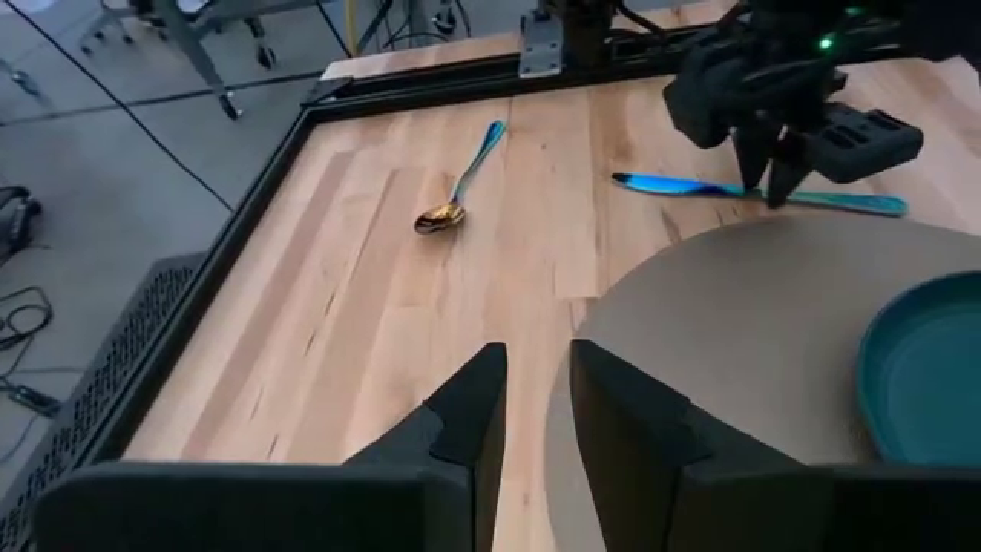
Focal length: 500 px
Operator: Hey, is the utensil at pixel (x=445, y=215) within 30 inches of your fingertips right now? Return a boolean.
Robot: true
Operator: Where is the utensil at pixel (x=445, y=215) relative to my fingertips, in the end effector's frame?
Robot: left: 2.3 inches, then down: 1.8 inches, then forward: 14.3 inches
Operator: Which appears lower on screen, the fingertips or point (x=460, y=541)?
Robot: point (x=460, y=541)
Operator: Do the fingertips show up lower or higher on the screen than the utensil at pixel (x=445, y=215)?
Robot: lower
